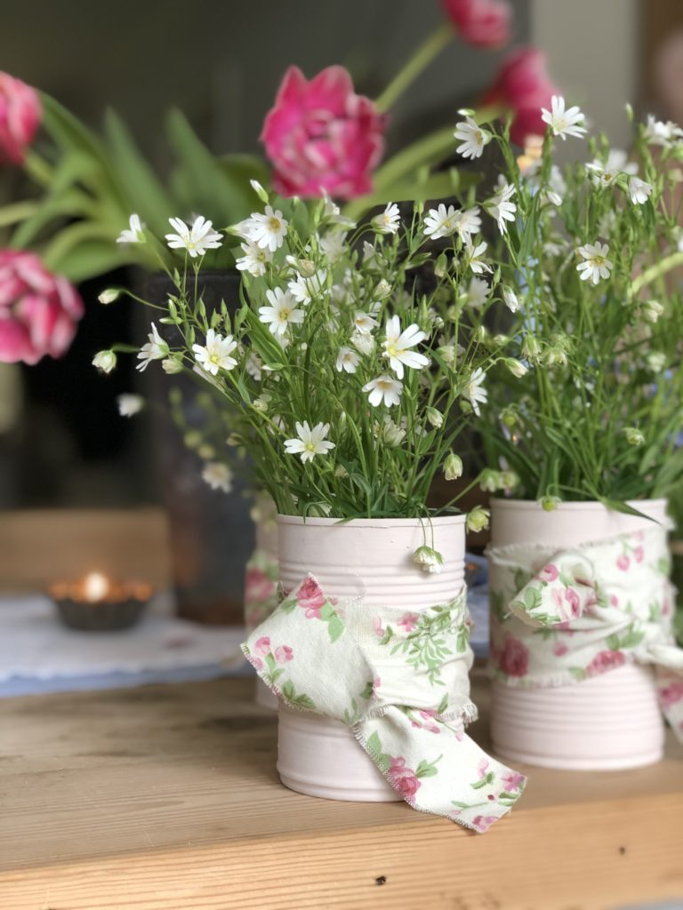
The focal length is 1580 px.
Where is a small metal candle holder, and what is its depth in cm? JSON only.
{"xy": [100, 602], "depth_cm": 93.8}
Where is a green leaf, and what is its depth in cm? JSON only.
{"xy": [139, 177], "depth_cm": 87.4}
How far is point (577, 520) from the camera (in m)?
0.694
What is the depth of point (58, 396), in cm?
120.7
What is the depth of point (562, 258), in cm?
71.6
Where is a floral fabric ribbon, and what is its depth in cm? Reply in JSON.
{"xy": [389, 695], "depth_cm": 63.4}
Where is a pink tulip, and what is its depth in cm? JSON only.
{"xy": [323, 136], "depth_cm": 84.4}
